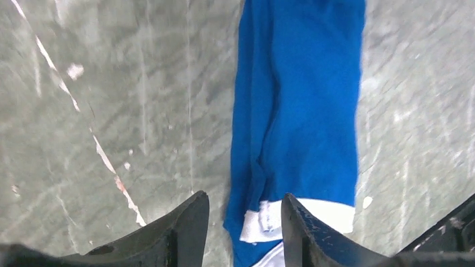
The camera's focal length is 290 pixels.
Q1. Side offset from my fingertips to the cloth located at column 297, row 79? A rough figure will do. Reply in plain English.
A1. Close to 3 cm to the right.

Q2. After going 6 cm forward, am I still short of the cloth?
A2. yep

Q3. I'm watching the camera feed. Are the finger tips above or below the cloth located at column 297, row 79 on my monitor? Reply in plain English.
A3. In the image, the finger tips are below the cloth located at column 297, row 79.

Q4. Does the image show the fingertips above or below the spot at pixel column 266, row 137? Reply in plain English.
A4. The fingertips appear below the spot at pixel column 266, row 137 in the image.

